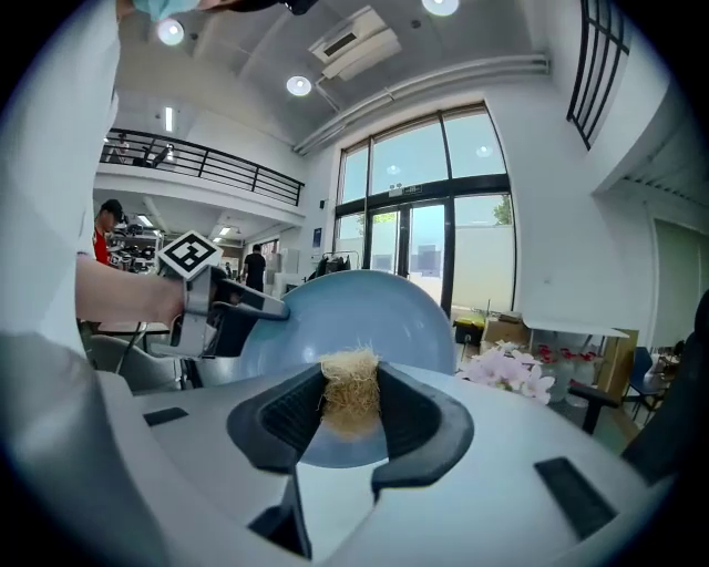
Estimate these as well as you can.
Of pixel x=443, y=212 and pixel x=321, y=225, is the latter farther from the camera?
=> yes
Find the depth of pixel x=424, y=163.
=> About 254 cm from the camera.
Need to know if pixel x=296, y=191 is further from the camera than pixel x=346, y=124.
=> yes
